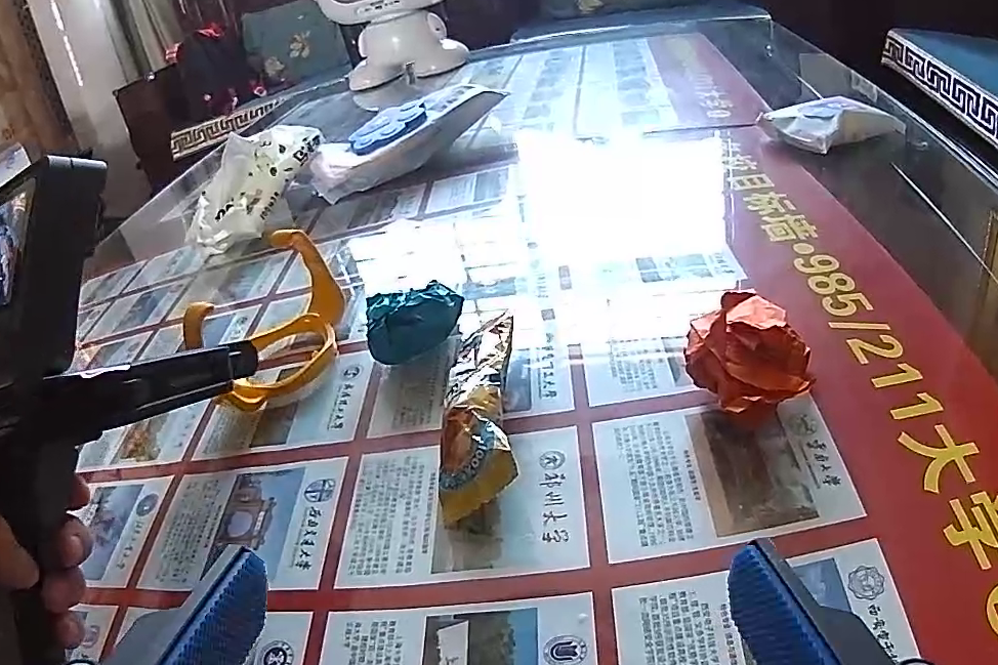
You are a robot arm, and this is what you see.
If this image were mirrored top-to-bottom, would the tissue pack then be to the right or left of the peel? right
Which piece, left or right, would the snack wrapper land in if the picture were sliced top to bottom at a point between the snack wrapper and the orange crumpled paper ball at (x=749, y=357)? left
Would it be accurate to say the snack wrapper is farther from the camera than the peel? no
If a depth cutoff kept only the closer of the snack wrapper and the peel, would the snack wrapper be kept? yes
If a lamp at the camera lit two equally pale objects, which would get less light, the tissue pack or the orange crumpled paper ball at (x=749, y=357)? the tissue pack
If the tissue pack and the orange crumpled paper ball at (x=749, y=357) were lined up directly in front of the lens without changing how far each is from it, which would stay fully visible, the tissue pack or the orange crumpled paper ball at (x=749, y=357)? the orange crumpled paper ball
